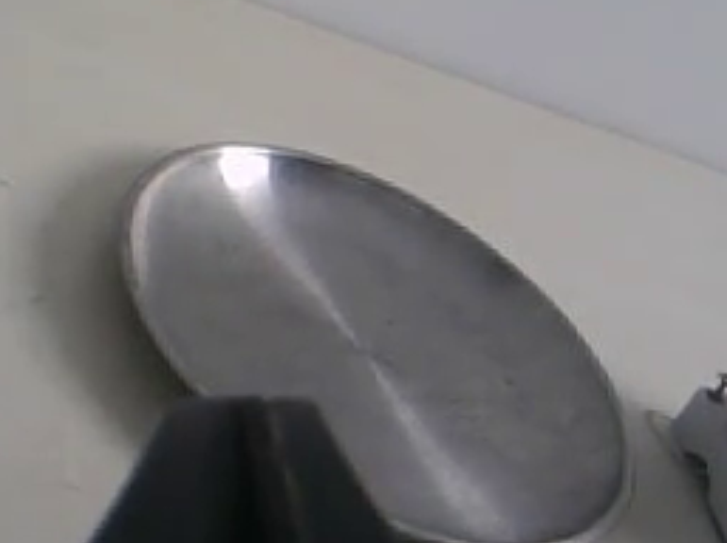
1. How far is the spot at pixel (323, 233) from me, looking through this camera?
54.2 centimetres.
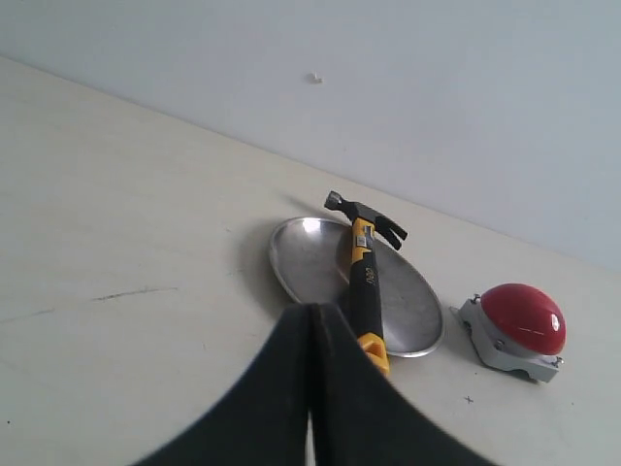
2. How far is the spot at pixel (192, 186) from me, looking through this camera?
52.8 centimetres.
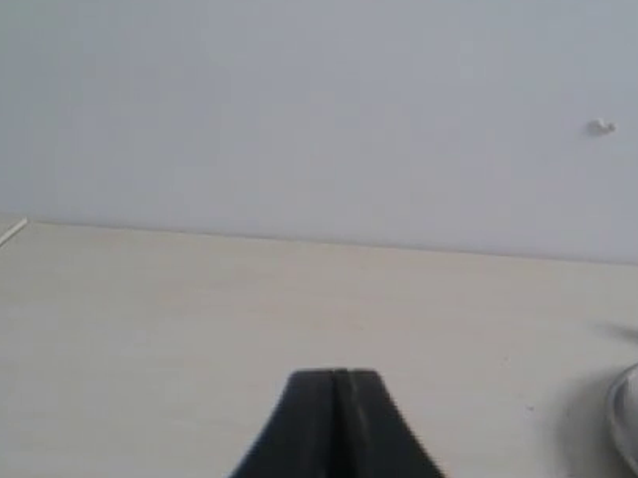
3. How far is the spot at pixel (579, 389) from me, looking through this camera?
50.7 centimetres.
